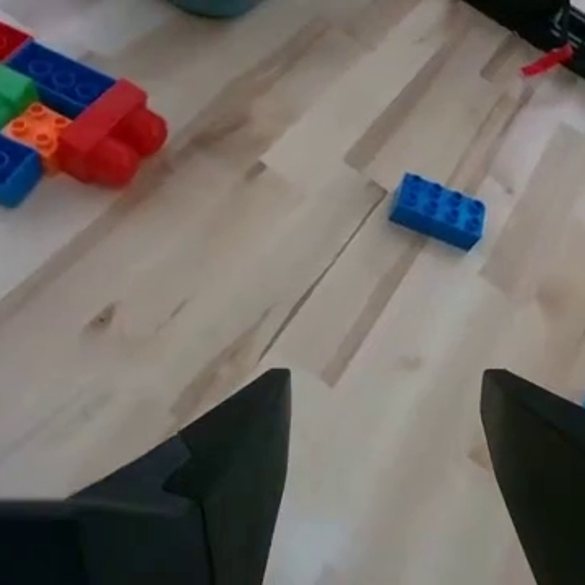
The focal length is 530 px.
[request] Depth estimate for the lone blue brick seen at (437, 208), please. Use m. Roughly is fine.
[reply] Approx. 0.37 m.
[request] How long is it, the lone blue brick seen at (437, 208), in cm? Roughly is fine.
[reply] Approx. 7 cm.
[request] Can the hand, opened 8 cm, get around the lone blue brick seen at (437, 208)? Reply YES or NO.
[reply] YES.
